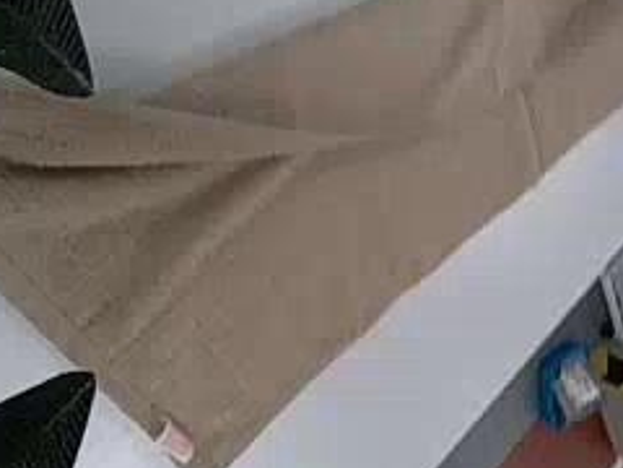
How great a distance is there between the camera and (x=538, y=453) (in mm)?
2323

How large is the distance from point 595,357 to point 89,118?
2.469 meters

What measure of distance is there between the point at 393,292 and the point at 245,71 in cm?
21.7

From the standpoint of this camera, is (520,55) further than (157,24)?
Yes

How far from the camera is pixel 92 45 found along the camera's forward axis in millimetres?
300

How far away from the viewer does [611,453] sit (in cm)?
272.8

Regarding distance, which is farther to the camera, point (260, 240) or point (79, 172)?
point (260, 240)

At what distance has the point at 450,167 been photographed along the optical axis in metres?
0.464

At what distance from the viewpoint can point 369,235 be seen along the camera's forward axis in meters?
0.435

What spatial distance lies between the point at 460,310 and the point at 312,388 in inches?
6.45

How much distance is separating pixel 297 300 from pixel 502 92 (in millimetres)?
249

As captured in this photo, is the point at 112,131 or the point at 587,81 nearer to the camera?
the point at 112,131

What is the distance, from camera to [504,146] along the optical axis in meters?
0.495

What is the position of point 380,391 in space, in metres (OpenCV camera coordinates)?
(0.059, 0.136, 0.487)

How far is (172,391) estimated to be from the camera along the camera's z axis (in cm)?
37.2

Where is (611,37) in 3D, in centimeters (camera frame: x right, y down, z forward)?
(29.0, -19.0, 54.0)

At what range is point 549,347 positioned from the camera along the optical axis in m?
2.145
